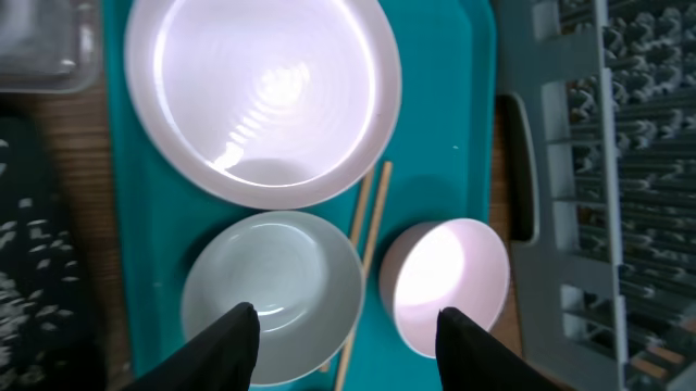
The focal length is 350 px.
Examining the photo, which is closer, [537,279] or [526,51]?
[526,51]

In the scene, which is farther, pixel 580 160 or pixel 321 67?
pixel 580 160

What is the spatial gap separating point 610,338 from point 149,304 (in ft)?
1.253

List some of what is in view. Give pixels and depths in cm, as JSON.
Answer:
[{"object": "large plate", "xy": [261, 98], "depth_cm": 25.3}]

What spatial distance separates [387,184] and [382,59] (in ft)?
0.328

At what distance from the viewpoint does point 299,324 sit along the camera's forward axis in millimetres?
281

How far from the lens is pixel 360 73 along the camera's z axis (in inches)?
10.93

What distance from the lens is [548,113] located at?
0.305 m

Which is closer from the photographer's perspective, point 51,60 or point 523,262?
point 51,60

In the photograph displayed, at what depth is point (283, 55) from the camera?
0.255 metres

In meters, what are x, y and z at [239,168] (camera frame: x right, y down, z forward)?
(-0.078, -0.020, 0.252)

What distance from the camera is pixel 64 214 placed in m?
0.219

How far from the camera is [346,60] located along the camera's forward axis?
27.2cm

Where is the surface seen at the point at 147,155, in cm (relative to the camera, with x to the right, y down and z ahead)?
(-13.3, -2.7, 23.2)

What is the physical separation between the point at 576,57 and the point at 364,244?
222 millimetres

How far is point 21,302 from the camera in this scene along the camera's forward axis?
215 millimetres

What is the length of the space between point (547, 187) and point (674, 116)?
0.139m

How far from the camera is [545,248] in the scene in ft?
1.126
